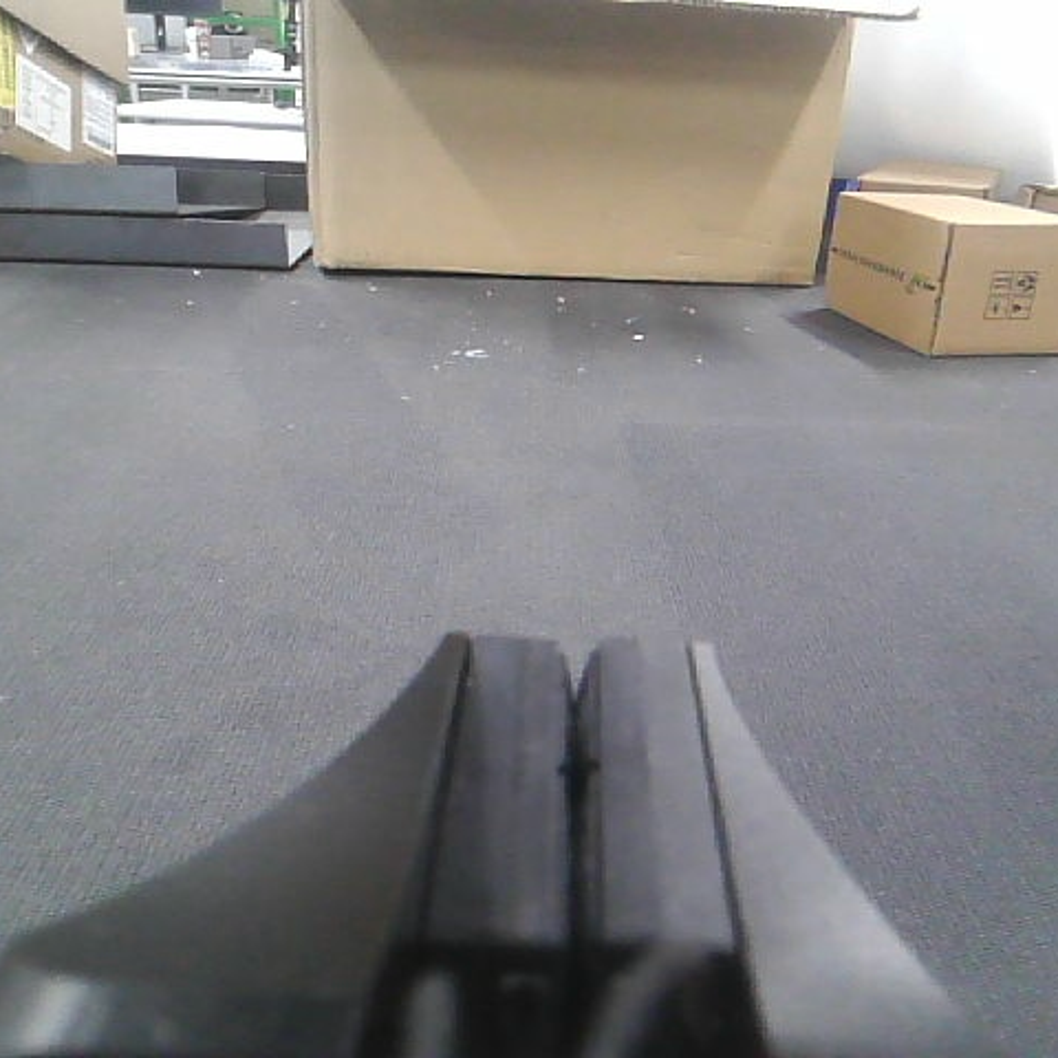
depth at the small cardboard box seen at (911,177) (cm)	101
